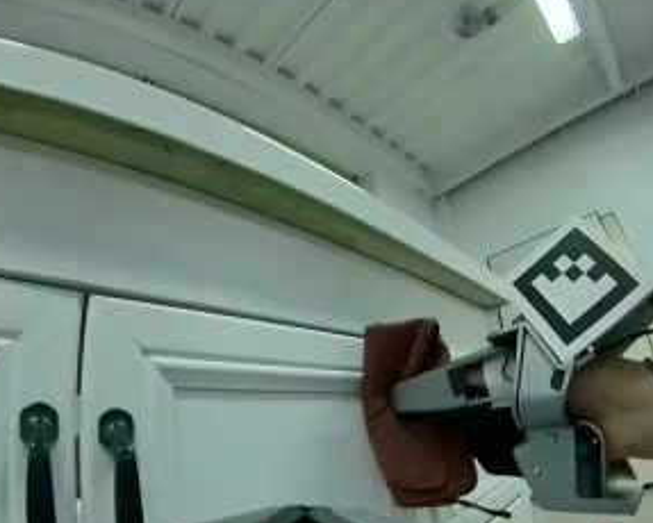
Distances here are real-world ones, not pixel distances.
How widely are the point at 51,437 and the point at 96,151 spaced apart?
178 millimetres

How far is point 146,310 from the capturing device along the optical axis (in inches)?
7.25

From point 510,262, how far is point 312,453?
2752 millimetres

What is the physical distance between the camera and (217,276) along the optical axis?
23.1 centimetres

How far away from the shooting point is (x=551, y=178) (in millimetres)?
2640

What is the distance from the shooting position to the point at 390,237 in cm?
36.5

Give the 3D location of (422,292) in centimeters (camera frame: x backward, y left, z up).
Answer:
(-44.3, -12.5, -3.8)

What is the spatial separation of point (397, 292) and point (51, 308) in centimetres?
33.5

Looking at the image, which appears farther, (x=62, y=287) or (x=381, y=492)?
(x=381, y=492)

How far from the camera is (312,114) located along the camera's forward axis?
2.424 metres

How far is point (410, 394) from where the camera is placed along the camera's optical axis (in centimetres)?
24.5

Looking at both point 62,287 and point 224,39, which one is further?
point 224,39

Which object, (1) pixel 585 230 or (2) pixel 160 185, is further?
(2) pixel 160 185

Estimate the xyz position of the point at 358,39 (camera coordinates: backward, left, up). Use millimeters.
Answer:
(-2193, -225, 1486)

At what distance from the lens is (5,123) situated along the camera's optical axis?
0.523ft

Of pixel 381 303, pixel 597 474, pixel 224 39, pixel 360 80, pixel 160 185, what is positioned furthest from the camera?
pixel 360 80

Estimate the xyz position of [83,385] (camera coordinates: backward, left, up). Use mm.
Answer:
(-141, 123, -58)

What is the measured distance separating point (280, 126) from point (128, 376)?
2.504 m

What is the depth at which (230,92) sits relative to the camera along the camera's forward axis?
2.138m

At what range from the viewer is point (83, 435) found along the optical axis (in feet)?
0.421

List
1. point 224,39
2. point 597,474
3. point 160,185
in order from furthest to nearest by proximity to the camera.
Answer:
point 224,39 → point 160,185 → point 597,474

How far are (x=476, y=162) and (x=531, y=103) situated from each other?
0.707m

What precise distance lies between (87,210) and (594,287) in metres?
0.292
